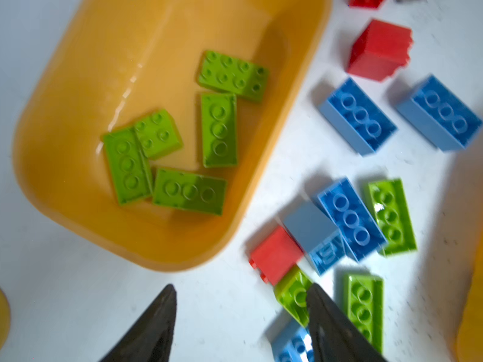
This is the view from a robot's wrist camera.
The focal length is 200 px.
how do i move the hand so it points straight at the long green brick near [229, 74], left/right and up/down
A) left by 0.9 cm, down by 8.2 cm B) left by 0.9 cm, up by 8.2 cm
B
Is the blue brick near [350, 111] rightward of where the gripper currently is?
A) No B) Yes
B
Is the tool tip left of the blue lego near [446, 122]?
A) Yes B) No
A
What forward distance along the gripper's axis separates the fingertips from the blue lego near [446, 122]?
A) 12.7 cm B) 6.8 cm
A
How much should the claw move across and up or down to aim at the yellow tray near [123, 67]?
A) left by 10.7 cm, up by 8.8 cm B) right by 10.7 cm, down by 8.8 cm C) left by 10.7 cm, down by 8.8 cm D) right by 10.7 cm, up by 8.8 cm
A
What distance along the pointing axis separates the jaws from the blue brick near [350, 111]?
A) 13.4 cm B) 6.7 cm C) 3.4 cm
A
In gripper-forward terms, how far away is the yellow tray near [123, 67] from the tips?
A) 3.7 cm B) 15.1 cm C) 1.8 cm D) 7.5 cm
B
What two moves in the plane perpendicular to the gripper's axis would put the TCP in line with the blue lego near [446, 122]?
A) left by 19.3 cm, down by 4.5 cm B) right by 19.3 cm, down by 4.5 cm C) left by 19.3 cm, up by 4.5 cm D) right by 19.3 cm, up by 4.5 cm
D
